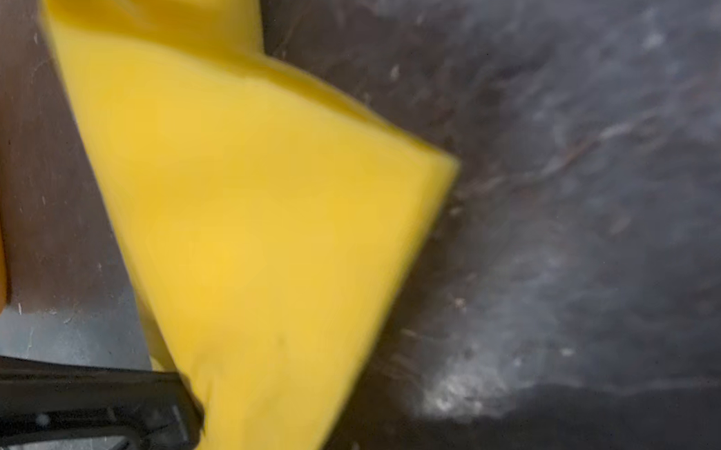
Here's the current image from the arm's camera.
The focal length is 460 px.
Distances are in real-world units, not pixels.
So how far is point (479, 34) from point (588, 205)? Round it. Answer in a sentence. Measured in 3D, the distance from point (479, 34) to point (588, 205) is 1 inch.
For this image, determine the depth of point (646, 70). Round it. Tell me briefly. Point (646, 70) appears at a camera distance of 2 inches.
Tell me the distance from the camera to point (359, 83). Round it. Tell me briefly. The z-distance from the camera to point (359, 83) is 3 inches.
